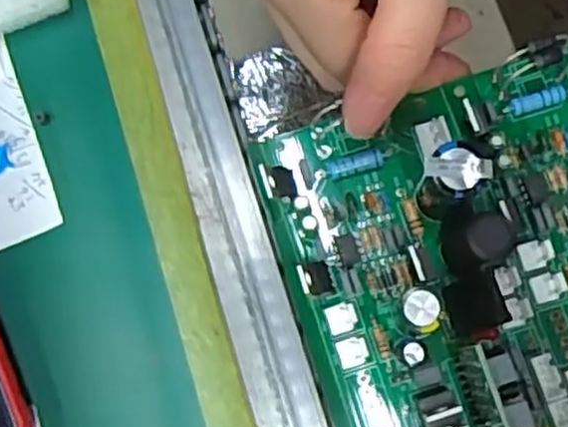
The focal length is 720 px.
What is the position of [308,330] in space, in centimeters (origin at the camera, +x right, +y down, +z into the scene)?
(0.7, 3.5, 21.3)

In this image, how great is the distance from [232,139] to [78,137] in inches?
1.81

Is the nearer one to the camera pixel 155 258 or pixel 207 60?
pixel 155 258

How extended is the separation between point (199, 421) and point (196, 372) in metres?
0.01

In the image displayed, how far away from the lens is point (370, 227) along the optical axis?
0.22 meters

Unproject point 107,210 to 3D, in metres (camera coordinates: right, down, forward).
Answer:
(-0.051, -0.001, 0.213)

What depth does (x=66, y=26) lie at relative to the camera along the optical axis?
22.2 centimetres

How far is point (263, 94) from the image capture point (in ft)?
1.08

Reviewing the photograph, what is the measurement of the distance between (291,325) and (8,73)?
11.6 cm

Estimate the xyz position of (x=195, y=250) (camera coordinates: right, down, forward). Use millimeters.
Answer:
(-25, 10, 203)

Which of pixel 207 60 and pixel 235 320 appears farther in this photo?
pixel 207 60

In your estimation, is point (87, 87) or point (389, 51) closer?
point (389, 51)

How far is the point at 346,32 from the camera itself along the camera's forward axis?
20.1cm

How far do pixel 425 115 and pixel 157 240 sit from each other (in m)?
0.09

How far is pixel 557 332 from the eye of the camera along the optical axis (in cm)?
20.9

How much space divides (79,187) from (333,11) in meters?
0.09

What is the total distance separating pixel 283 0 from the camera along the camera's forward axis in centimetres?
19.6

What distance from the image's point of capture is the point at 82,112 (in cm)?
22.0

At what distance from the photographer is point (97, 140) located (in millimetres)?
218

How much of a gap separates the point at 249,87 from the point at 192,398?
6.72 inches

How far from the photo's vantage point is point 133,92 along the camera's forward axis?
217 mm
